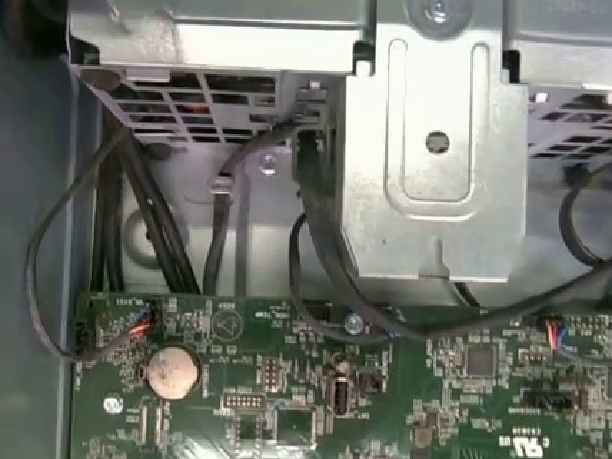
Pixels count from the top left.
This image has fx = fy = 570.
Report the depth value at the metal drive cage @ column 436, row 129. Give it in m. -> about 0.150 m
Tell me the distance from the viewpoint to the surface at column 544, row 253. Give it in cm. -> about 24.7 cm
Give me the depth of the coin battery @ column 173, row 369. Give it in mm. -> about 214 mm
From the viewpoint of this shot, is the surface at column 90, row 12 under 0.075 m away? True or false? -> false
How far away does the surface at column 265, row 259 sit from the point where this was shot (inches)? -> about 9.4 in
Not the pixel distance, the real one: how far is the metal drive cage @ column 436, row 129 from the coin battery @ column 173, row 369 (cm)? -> about 13.3 cm
